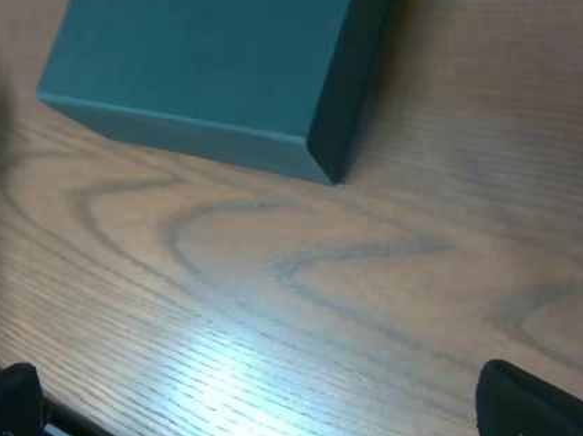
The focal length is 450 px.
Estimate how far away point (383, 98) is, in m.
0.30
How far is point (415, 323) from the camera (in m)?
0.27
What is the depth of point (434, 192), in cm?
27.9
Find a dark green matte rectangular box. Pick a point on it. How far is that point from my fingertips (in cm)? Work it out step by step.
Where the fingertips would meet: pixel (251, 396), depth ≈ 9.5 cm
Dark green matte rectangular box: pixel (216, 73), depth ≈ 24.8 cm
Ahead = object depth − fingertip depth = 24.8 − 9.5 = 15.3 cm
Right of the fingertips ≈ -2.0 cm
Down from the fingertips ≈ -12.3 cm
Straight-line distance = √(ahead² + right² + down²) = √(15.3² + (-2.0)² + (-12.3)²) = 19.7 cm
